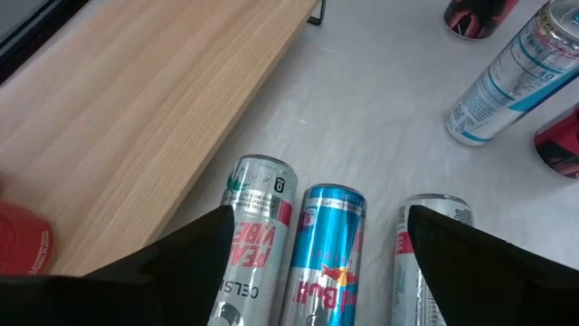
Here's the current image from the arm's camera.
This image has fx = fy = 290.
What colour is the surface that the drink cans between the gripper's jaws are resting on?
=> Pale grey or off-white
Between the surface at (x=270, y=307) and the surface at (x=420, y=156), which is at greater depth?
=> The surface at (x=420, y=156)
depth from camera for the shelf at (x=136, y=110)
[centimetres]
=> 24.5 centimetres
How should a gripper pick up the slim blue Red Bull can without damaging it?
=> Close the jaws gently around the middle of its body, since thin aluminium dents easily.
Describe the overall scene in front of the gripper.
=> Several drink cans are spread over a pale surface, with some close to the gripper and others toward the right. A light wooden board runs diagonally across the left side, with a red object at the left edge. The gripper's dark jaws reach in from the bottom of the view.
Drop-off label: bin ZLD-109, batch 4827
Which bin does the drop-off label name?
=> ZLD-109
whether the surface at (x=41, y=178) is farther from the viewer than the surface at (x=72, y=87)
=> No
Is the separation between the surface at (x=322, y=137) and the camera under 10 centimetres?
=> No
